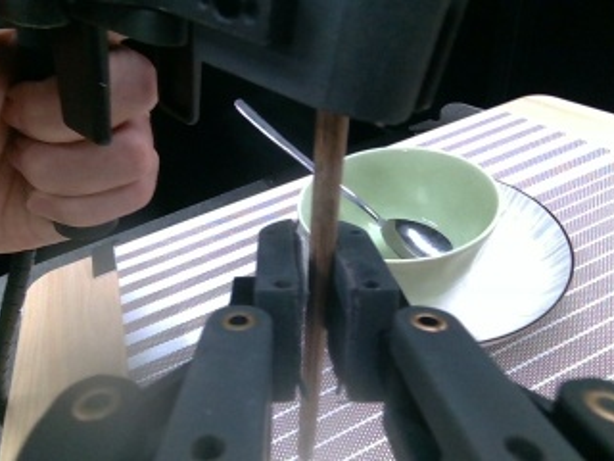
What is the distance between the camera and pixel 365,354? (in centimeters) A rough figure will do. It's 8 centimeters away.
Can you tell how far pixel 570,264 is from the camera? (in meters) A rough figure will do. Somewhere near 0.26 meters.
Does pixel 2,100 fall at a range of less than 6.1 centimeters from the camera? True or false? false
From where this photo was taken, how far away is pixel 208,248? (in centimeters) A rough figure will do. About 37 centimeters.
